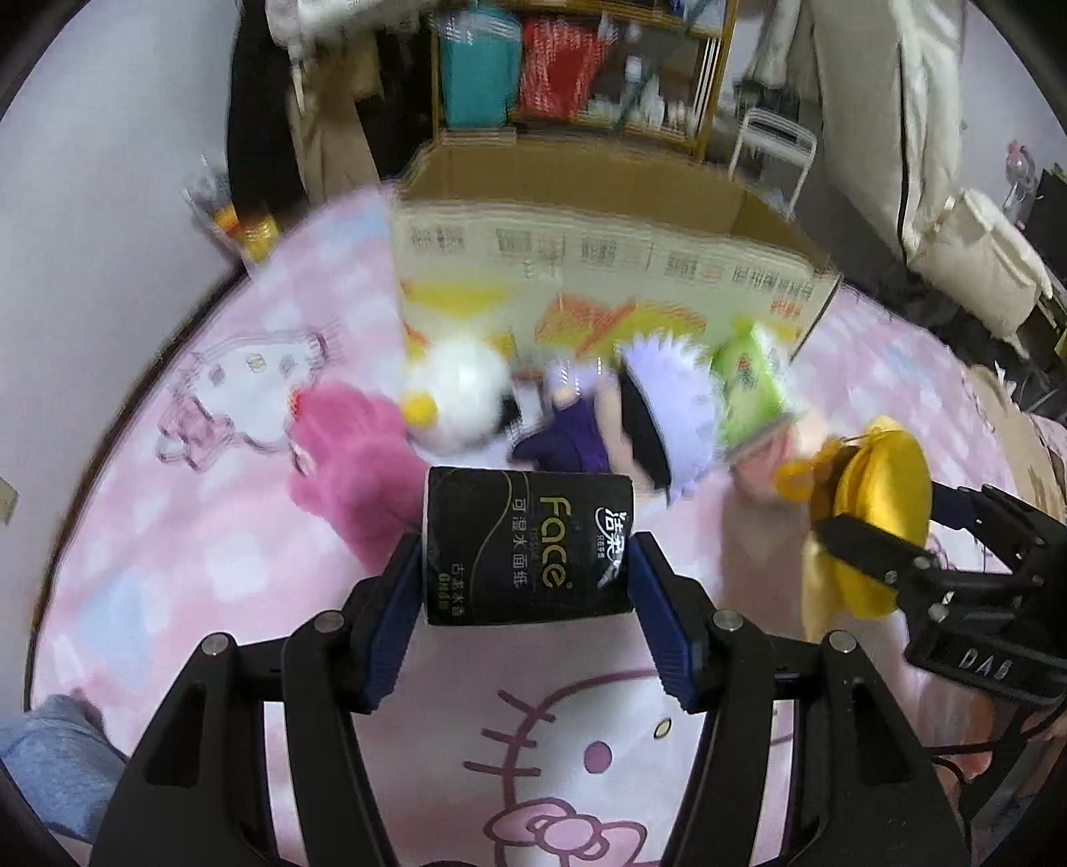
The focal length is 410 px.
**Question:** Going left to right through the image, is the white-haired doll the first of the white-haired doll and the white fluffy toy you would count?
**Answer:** no

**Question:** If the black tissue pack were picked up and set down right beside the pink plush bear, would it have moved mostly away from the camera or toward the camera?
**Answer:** away from the camera

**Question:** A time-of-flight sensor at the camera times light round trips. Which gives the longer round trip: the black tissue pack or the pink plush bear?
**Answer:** the pink plush bear

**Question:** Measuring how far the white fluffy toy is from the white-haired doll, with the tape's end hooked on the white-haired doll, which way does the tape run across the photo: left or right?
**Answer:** left

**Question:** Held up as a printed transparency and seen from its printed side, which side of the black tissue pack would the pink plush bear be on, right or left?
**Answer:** left

